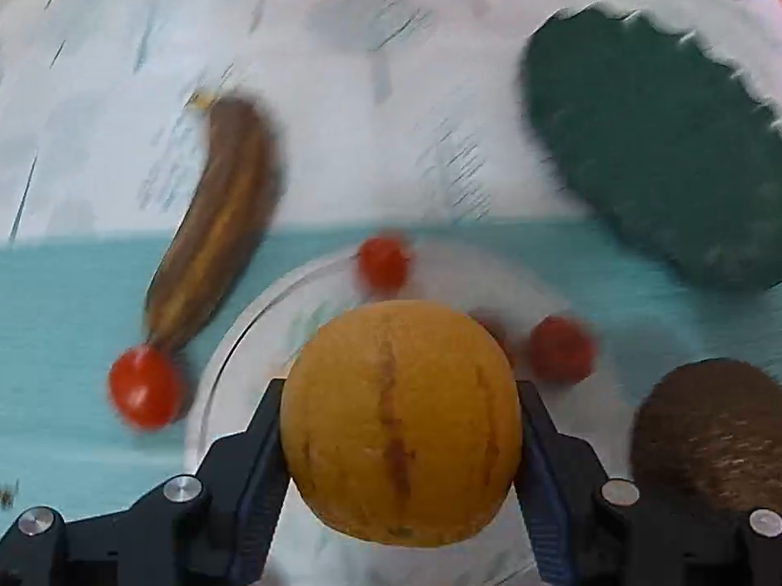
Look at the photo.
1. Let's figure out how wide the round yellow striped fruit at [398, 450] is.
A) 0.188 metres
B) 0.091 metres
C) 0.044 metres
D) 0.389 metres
C
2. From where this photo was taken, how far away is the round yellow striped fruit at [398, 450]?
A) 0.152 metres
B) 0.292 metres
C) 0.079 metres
C
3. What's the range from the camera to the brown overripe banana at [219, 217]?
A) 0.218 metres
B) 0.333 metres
A
